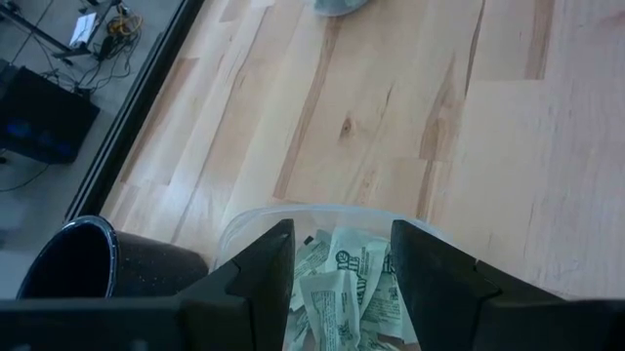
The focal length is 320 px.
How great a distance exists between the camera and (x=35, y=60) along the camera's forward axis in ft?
9.082

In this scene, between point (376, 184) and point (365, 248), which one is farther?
point (376, 184)

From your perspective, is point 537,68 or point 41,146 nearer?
point 537,68

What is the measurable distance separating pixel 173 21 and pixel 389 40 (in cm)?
30.9

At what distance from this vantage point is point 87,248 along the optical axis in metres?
0.223

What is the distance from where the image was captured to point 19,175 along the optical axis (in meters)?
2.489

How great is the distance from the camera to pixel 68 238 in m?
0.215

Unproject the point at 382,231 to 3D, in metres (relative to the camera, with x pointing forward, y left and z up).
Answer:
(0.209, -0.044, -0.035)

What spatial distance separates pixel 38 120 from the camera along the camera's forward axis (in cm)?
201.0

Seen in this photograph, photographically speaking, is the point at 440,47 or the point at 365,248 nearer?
the point at 365,248

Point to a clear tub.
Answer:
(256,226)

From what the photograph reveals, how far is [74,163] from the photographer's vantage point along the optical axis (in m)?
2.193

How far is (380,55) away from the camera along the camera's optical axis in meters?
0.264

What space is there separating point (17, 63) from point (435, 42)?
3.936 meters

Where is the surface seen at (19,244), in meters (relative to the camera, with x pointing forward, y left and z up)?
(2.138, 2.024, -0.448)

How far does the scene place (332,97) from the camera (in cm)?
27.0

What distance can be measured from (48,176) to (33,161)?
352 millimetres

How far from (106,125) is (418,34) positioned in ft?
8.209
